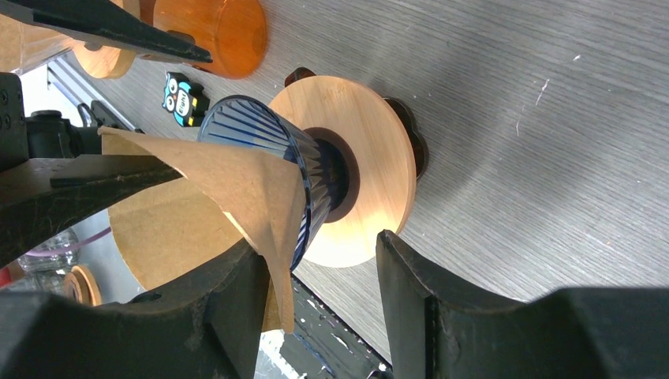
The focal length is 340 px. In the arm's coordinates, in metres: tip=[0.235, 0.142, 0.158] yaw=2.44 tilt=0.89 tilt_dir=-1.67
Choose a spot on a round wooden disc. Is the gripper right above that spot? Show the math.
Round wooden disc: at (328, 103)
Going straight down, the gripper lands at: (323, 235)
Error right in the image ≈ -0.033 m
Error up in the image ≈ 0.061 m
Image right, in the arm's axes = (cos(yaw), sin(yaw)) = (cos(2.44), sin(2.44)) = (-0.764, 0.645)
Image up, in the arm's axes = (-sin(yaw), cos(yaw)) = (-0.645, -0.764)
Move = error right × image right + error up × image up = -0.033 × (-0.764, 0.645) + 0.061 × (-0.645, -0.764) = (-0.014, -0.068) m
Target = tip + move = (0.235, 0.142) + (-0.014, -0.068) = (0.221, 0.074) m
Distance to move = √((-0.014)² + (-0.068)²) = 0.069 m
Lined up (within 0.02 m)? 0.069 ≥ 0.02, so no
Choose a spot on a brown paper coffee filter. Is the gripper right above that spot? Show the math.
Brown paper coffee filter: at (240, 185)
Going straight down, the gripper lands at: (323, 235)
Error right in the image ≈ -0.011 m
Error up in the image ≈ 0.025 m
Image right, in the arm's axes = (cos(yaw), sin(yaw)) = (cos(2.44), sin(2.44)) = (-0.764, 0.645)
Image up, in the arm's axes = (-sin(yaw), cos(yaw)) = (-0.645, -0.764)
Move = error right × image right + error up × image up = -0.011 × (-0.764, 0.645) + 0.025 × (-0.645, -0.764) = (-0.008, -0.026) m
Target = tip + move = (0.235, 0.142) + (-0.008, -0.026) = (0.227, 0.116) m
Distance to move = √((-0.008)² + (-0.026)²) = 0.027 m
Lined up (within 0.02 m)? 0.027 ≥ 0.02, so no
